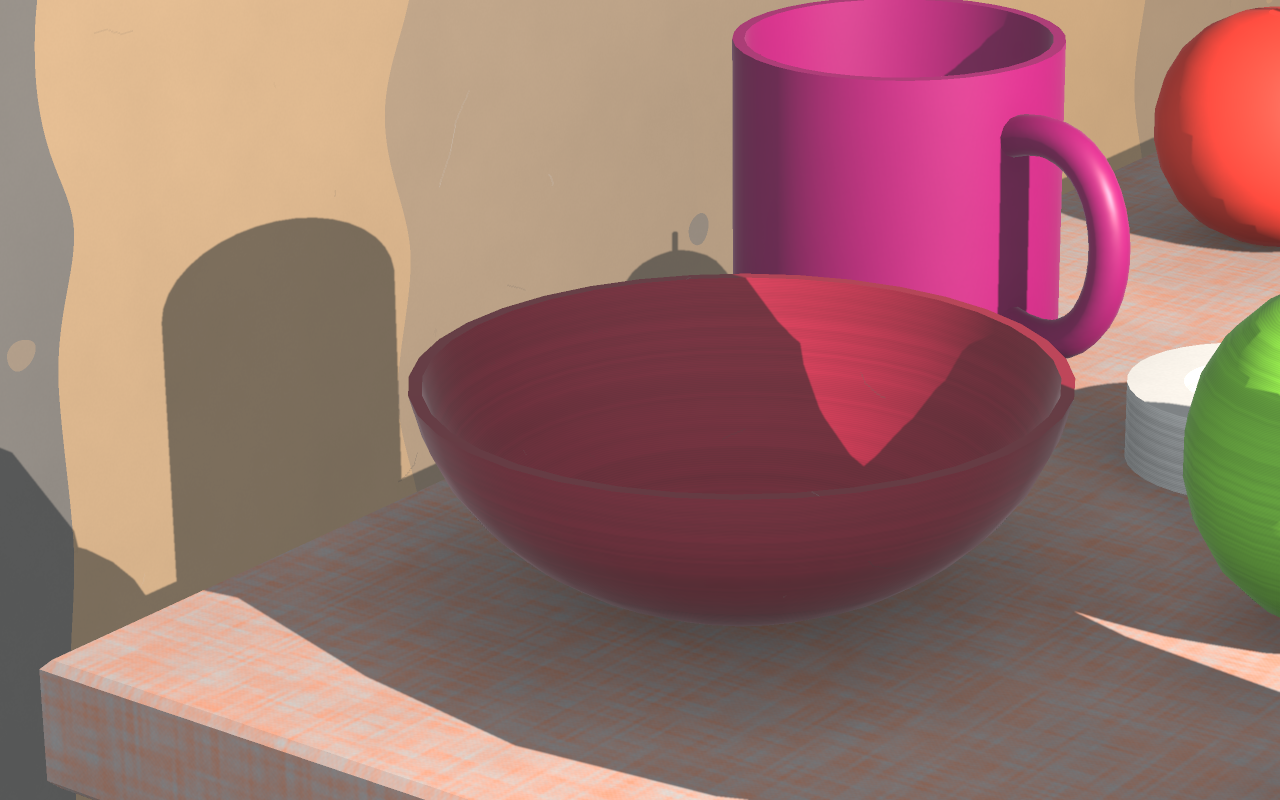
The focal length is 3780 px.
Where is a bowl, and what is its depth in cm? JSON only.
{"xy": [741, 426], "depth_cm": 88.5}
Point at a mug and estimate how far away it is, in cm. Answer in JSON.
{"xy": [921, 158], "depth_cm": 90.5}
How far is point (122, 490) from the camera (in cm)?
115.2
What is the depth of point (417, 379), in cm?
82.7
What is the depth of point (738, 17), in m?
1.36
